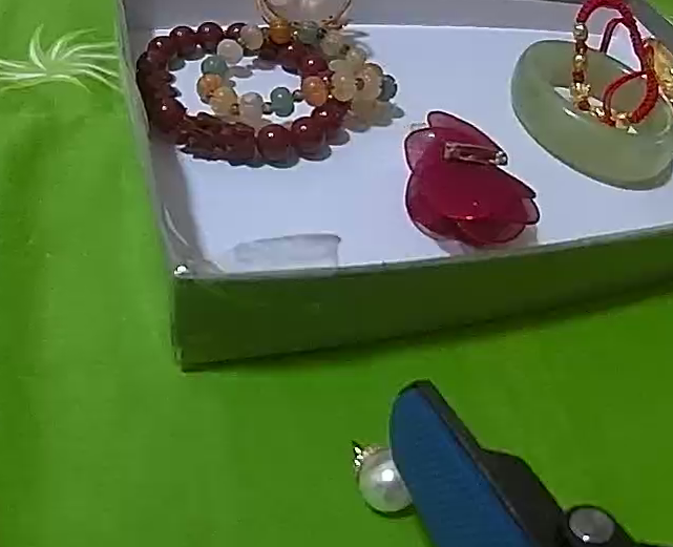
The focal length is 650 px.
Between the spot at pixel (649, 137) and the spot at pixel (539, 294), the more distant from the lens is the spot at pixel (649, 137).
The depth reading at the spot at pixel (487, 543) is 9.0 centimeters.
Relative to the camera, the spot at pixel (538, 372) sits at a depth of 17.6 centimeters.
